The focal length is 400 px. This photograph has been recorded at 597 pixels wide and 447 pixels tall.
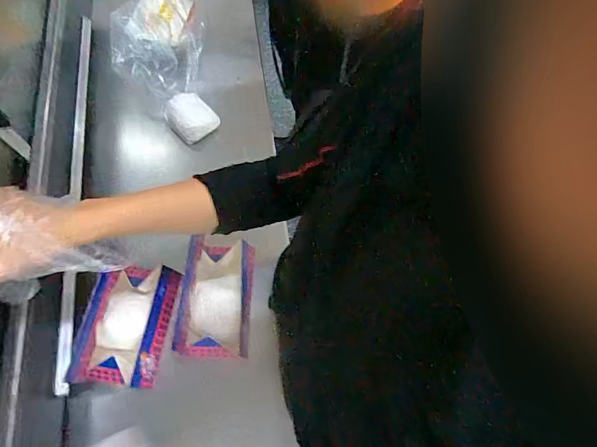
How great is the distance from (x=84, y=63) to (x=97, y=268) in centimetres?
53.4

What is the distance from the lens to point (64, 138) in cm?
76.9

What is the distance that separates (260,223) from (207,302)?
7.82 inches

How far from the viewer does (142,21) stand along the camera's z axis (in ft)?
2.338

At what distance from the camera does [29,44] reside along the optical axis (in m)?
0.720

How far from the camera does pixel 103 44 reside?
0.762 m

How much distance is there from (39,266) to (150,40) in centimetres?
53.6

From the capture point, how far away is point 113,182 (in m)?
0.867

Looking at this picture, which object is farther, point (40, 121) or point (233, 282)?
point (40, 121)

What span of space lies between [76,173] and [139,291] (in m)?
0.348

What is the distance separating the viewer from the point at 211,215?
43.5 cm

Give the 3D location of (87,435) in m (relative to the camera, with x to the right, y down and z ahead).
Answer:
(-0.291, 0.292, 0.558)

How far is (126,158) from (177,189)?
0.520 meters

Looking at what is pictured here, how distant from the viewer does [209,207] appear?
17.00 inches

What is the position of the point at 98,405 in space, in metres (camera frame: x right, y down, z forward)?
(-0.285, 0.260, 0.578)

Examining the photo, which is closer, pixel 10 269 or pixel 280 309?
pixel 10 269

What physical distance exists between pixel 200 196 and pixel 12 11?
0.571 metres

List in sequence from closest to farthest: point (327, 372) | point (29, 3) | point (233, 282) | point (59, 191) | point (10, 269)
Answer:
point (10, 269) → point (327, 372) → point (233, 282) → point (29, 3) → point (59, 191)

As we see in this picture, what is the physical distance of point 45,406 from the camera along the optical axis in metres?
0.548

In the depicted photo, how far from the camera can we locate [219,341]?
0.595 m

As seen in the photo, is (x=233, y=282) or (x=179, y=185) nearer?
(x=179, y=185)

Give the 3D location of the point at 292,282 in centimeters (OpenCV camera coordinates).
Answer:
(-0.6, 6.4, 44.1)

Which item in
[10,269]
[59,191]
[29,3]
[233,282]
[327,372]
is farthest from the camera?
[59,191]
